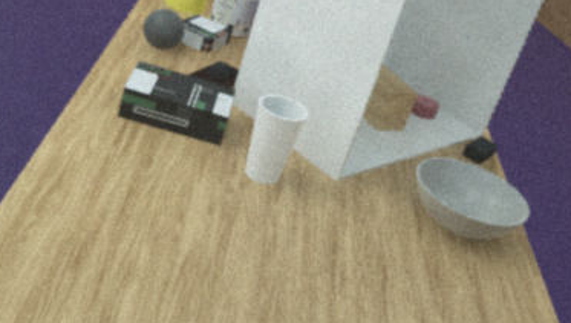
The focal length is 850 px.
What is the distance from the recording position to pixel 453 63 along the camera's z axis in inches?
58.18

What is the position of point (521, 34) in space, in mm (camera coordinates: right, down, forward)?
(387, -209, 1382)

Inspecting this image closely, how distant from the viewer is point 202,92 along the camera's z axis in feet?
3.902

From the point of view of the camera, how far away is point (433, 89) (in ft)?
4.971

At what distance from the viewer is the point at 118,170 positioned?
1046mm

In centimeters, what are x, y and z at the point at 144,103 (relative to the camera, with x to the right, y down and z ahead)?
(-18.9, -7.8, 114.7)

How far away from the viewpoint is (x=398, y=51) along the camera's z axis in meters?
1.552

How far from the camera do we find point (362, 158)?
4.117ft

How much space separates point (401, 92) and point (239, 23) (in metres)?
0.346

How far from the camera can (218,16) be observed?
151.3 cm

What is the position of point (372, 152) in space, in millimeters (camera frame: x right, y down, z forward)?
(131, -14, 1283)

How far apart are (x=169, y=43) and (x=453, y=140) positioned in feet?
1.618

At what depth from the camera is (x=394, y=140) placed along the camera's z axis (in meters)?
1.343

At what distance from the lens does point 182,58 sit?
1.386 meters
